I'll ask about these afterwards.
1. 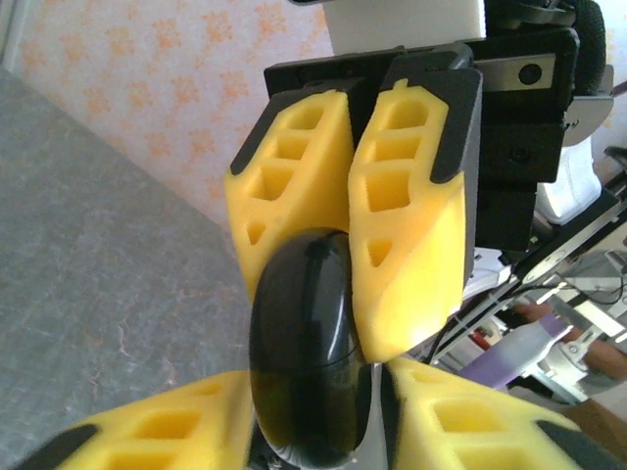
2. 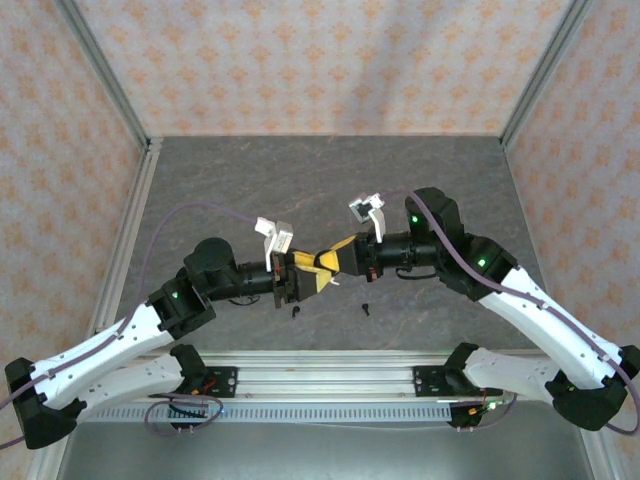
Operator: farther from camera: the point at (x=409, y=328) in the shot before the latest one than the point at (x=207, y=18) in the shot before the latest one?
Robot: Nope.
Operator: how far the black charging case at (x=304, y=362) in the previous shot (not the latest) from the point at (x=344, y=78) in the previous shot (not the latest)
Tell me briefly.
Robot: Estimated: 9.5 cm.
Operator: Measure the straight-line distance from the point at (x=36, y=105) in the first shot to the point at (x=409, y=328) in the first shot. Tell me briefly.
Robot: 81.3 cm or so.
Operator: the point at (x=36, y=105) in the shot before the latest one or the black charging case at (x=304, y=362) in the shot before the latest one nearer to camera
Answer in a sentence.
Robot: The black charging case at (x=304, y=362) in the shot before the latest one is the nearer one.
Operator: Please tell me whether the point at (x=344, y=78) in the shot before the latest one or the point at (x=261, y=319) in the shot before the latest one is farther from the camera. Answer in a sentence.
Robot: The farther one is the point at (x=344, y=78) in the shot before the latest one.
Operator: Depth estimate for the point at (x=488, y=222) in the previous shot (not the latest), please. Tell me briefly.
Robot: 13.4 cm or so.
